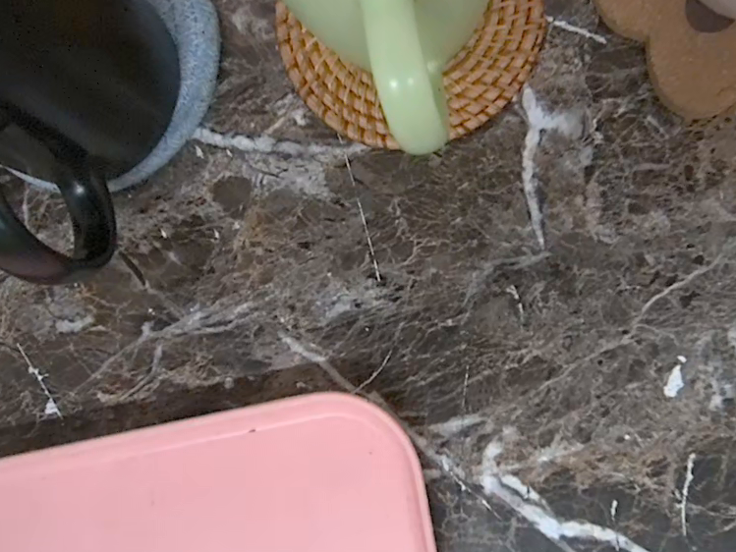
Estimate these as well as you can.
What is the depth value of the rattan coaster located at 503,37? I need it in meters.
0.253
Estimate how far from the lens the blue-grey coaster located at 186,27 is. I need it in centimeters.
27.6
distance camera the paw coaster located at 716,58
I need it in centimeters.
23.7
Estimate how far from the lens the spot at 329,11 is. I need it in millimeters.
181
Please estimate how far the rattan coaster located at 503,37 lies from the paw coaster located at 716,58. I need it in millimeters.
80
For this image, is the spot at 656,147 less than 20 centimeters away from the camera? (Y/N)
N
